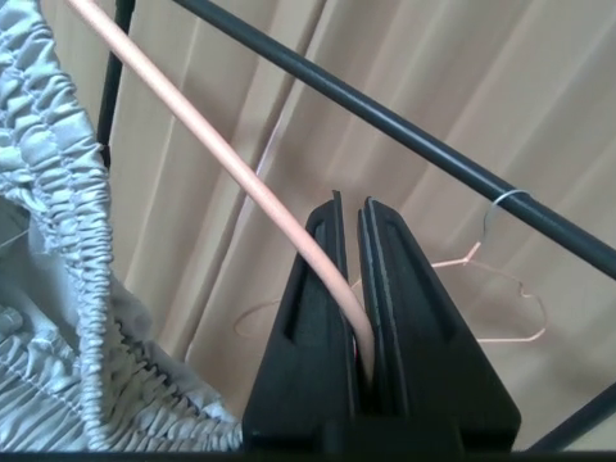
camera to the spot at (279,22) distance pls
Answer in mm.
578 mm

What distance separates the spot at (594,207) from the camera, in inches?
20.2 in

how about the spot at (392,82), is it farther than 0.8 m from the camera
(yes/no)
No

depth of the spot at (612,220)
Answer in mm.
512 mm

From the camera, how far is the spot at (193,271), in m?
0.867 m

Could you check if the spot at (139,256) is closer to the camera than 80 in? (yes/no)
Yes

